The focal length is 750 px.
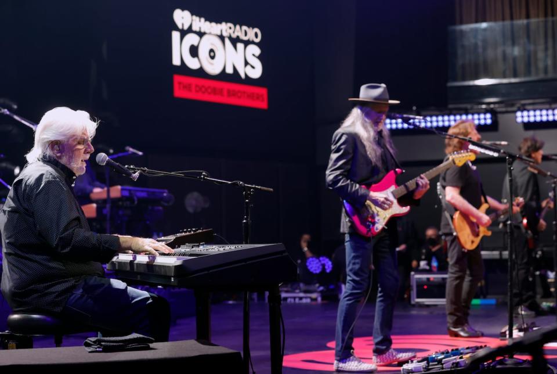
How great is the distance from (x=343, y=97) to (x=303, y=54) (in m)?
1.11

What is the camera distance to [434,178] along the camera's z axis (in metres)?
13.0

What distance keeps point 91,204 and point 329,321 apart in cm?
307

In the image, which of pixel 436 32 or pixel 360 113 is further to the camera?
pixel 436 32

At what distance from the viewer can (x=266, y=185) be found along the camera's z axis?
1309 centimetres

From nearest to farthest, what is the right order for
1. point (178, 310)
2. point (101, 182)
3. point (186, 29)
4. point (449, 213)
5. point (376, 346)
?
point (376, 346) < point (449, 213) < point (178, 310) < point (101, 182) < point (186, 29)

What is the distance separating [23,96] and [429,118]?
248 inches

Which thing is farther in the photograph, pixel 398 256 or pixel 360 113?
pixel 398 256

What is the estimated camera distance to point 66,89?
1048 centimetres

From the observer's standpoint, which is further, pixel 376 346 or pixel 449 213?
pixel 449 213

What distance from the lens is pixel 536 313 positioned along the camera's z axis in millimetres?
8281

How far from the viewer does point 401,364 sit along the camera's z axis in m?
4.99

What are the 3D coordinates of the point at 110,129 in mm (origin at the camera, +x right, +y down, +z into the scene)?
(-2437, -829, 10875)

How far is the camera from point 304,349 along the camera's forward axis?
19.9ft

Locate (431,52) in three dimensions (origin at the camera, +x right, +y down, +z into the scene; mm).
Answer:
(2625, -2306, 12867)

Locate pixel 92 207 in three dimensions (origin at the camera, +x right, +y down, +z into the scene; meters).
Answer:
(-2.15, 0.23, 8.66)

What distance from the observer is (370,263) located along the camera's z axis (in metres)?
4.94

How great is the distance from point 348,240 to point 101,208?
4.59 m

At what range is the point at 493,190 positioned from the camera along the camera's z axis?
12.9 metres

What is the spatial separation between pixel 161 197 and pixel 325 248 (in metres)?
5.21

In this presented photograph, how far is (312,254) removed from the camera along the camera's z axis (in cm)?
1239

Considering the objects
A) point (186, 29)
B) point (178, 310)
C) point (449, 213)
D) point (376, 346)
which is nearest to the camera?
point (376, 346)

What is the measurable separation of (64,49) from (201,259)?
8.12 meters
